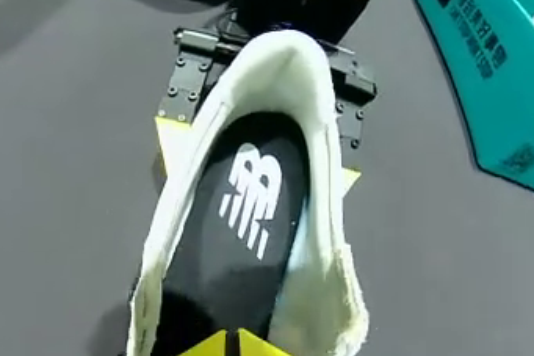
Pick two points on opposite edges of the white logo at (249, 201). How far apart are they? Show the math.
Physical size: about 2.7 cm
Endpoints: (224, 195), (274, 207)
Apparent size = sqrt((274 - 224)^2 + (207 - 195)^2) = 51 px
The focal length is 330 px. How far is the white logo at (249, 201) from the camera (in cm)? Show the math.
Distance = focal length * physical size / apparent size = 330 * 2.7 / 51 = 17.5 cm
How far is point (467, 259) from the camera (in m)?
0.224
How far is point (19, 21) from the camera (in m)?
0.285
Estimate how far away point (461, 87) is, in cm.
29.4
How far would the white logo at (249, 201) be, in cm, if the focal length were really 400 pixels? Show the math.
Distance = focal length * physical size / apparent size = 400 * 2.7 / 51 = 21.2 cm
